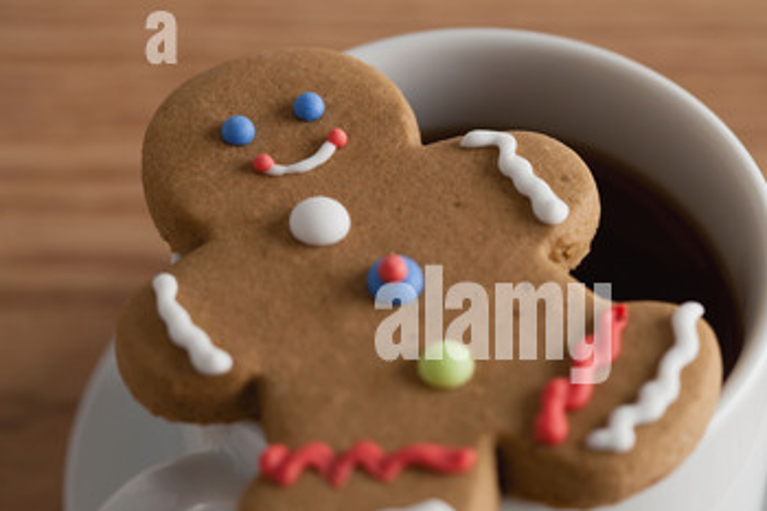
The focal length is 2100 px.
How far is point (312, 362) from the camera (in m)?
0.299
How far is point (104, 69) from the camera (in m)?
0.466
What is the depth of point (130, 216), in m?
0.440
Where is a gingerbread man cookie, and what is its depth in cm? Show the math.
Location: (310, 321)
Opposite edges: (147, 132), (616, 501)
Size in the image = √((616 - 147)² + (501 - 132)²) = 597 px
Actual size ≈ 8.5 cm
Distance = focal length · actual size / size in the image = 2100 · 8.5 / 597 = 29.9 cm
